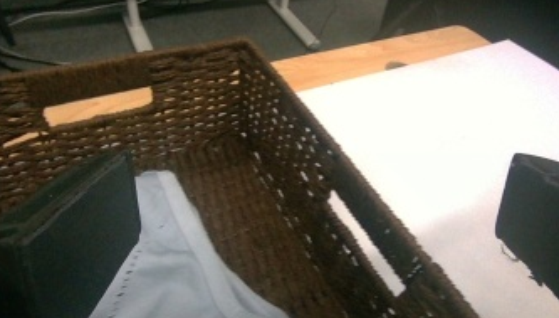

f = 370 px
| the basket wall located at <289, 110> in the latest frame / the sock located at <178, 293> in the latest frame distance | 14.8 centimeters |
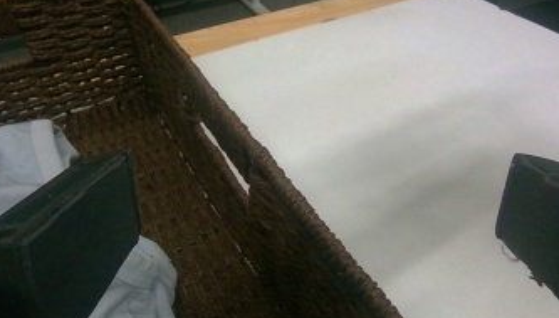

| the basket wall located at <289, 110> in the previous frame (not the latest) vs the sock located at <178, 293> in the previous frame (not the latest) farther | The basket wall |
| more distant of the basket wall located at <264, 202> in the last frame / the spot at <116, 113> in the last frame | The spot at <116, 113> in the last frame |
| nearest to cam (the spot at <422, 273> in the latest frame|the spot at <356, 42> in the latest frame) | The spot at <422, 273> in the latest frame |
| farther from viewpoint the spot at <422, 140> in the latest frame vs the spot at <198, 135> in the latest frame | The spot at <422, 140> in the latest frame |
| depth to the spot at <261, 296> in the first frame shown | 28.2 centimeters |
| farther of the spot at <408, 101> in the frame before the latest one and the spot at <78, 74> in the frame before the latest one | The spot at <408, 101> in the frame before the latest one |
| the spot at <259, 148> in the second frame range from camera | 17.0 centimeters |
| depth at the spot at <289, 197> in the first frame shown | 32.1 centimeters |
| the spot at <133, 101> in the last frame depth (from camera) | 36.6 centimeters |
